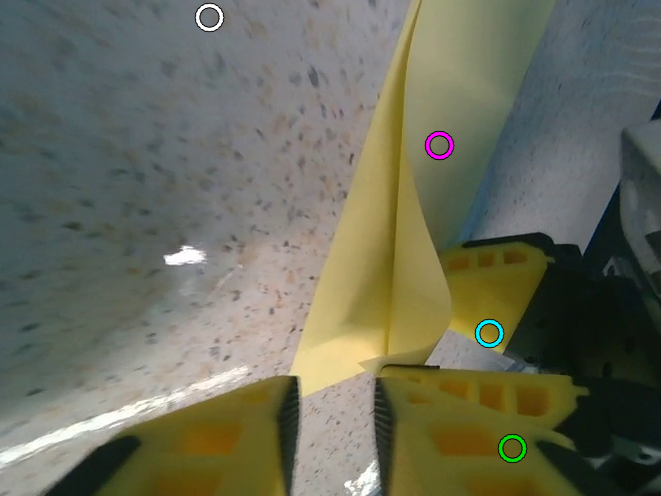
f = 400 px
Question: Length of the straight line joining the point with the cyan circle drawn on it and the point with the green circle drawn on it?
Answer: roughly 13.1 centimeters

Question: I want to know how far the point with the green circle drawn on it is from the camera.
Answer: roughly 6.1 centimeters

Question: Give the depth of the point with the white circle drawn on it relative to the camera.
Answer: roughly 7.6 centimeters

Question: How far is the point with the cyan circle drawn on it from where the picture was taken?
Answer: roughly 18.4 centimeters

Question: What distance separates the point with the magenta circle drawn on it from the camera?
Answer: roughly 15.7 centimeters

